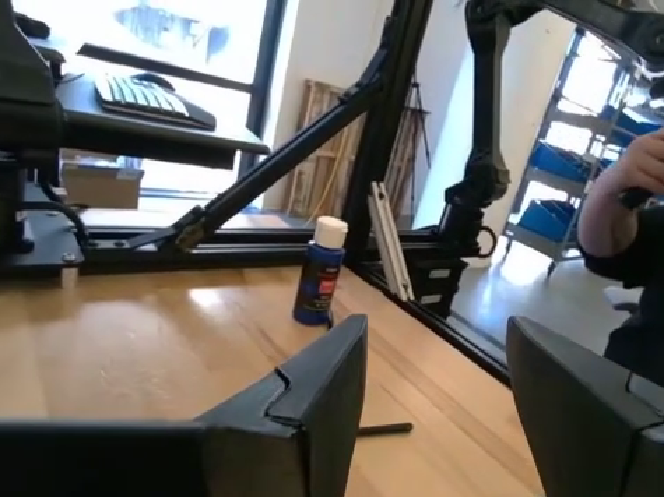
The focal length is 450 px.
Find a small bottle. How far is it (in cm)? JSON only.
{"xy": [323, 263], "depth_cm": 40.0}
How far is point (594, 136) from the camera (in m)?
3.465
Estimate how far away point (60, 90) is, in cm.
78.2
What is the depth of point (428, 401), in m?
0.361
